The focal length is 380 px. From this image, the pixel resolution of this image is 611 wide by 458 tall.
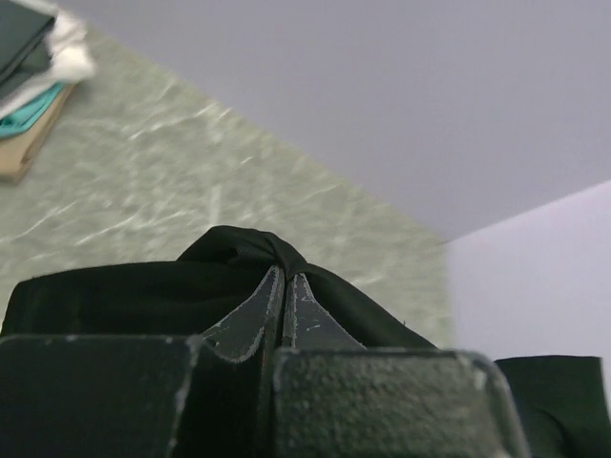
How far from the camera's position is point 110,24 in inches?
22.18

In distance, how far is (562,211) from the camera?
81.7 cm

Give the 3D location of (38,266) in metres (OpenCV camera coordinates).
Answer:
(-0.293, 0.039, 0.407)

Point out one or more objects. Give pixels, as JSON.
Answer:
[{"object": "cloth", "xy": [114, 295]}]

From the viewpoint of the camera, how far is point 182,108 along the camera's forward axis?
613mm

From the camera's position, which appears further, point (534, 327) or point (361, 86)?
point (534, 327)

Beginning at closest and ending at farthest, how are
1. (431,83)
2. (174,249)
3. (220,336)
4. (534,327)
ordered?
(220,336) < (174,249) < (431,83) < (534,327)

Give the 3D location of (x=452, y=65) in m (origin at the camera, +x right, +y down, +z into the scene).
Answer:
(0.231, -0.259, 0.578)

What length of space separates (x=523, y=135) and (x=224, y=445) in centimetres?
78.7

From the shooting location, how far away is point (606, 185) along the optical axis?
768 millimetres

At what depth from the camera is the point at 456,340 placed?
88.2 centimetres

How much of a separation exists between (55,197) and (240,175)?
27.7 centimetres

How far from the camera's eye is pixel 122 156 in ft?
1.70

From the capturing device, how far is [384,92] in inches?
24.84

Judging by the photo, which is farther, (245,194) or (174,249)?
(245,194)

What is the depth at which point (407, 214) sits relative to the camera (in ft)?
3.05

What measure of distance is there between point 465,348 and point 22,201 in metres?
0.89

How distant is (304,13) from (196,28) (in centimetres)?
16.6
